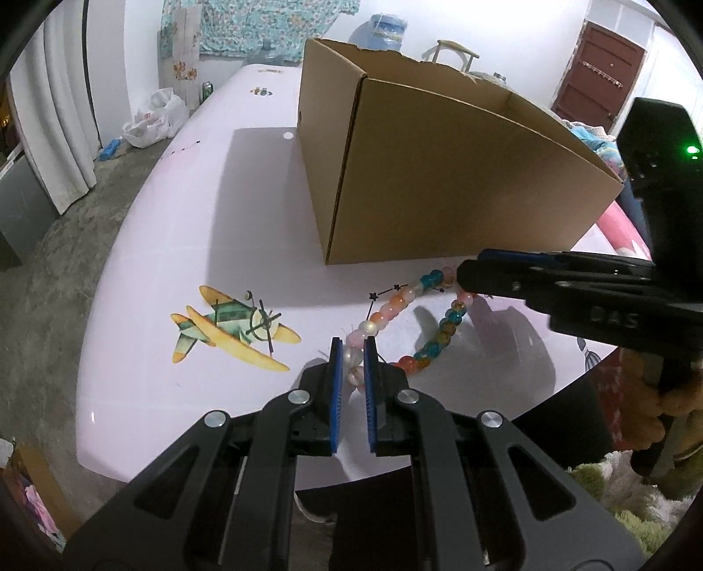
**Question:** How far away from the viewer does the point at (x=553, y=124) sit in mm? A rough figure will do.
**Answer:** Relative to the camera, the point at (x=553, y=124) sits at a depth of 235 millimetres.

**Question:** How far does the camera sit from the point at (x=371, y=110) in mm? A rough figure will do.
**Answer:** The estimated depth of the point at (x=371, y=110) from the camera is 94 millimetres.

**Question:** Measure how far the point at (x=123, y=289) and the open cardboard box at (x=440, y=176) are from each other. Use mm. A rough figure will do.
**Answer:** Taking depth into account, the point at (x=123, y=289) and the open cardboard box at (x=440, y=176) are 207 millimetres apart.

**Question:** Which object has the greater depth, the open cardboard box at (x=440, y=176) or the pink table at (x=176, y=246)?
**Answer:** Between the open cardboard box at (x=440, y=176) and the pink table at (x=176, y=246), the object deeper in the scene is the pink table.

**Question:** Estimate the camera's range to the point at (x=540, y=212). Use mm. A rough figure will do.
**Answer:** From the lens, the point at (x=540, y=212) is about 177 millimetres away.

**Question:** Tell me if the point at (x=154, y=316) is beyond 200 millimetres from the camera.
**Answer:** Nope

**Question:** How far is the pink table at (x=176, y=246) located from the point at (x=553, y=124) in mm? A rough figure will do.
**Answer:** Going straight from the pink table at (x=176, y=246) to the point at (x=553, y=124) covers 429 millimetres.

